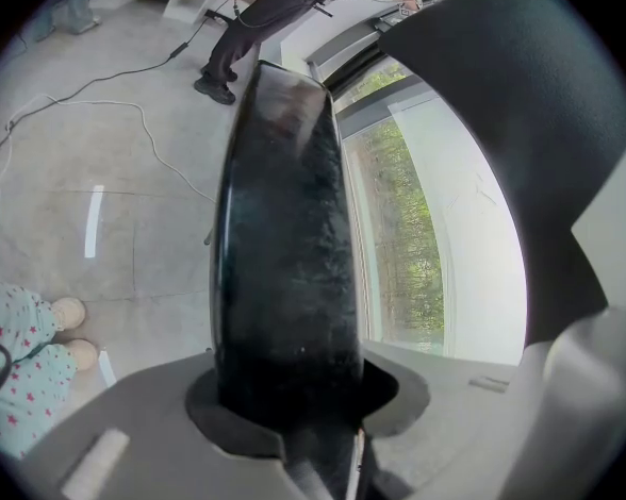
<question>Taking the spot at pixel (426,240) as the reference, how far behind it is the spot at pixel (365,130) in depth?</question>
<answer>4.9 inches</answer>
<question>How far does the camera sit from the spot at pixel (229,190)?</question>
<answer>2.4 inches</answer>
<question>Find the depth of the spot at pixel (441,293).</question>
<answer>20.3 inches</answer>
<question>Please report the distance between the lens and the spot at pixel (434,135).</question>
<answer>19.4 inches</answer>
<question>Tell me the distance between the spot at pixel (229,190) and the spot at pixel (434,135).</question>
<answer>32.1 inches</answer>
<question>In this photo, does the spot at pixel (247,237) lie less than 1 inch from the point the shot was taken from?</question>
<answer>no</answer>
